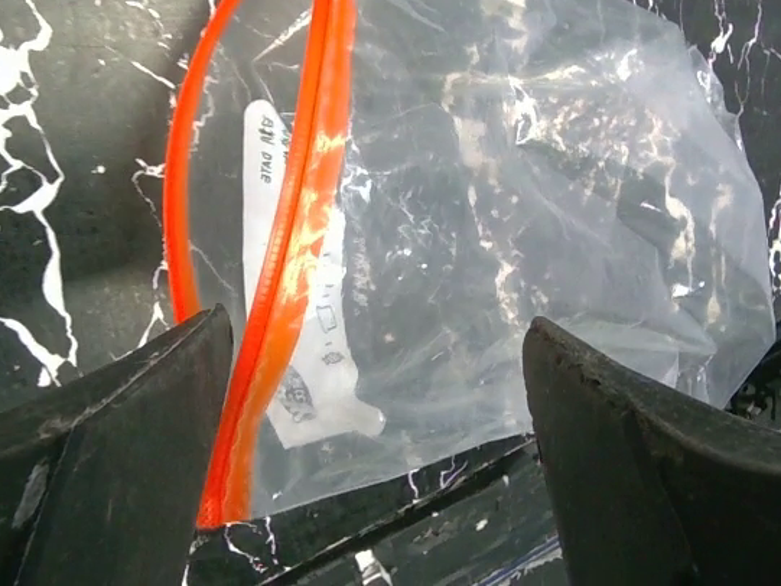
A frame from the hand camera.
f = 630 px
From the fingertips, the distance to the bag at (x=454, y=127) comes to 18 centimeters.
